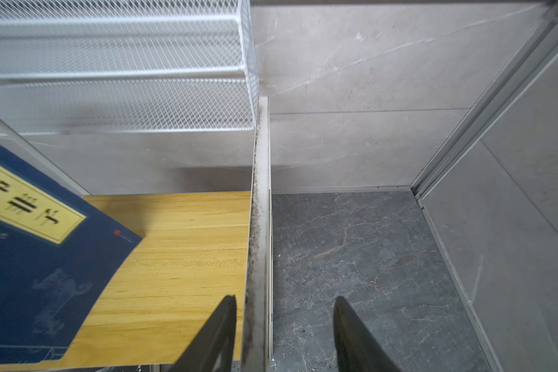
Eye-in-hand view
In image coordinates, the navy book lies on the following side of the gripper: left.
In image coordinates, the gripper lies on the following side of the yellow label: right.
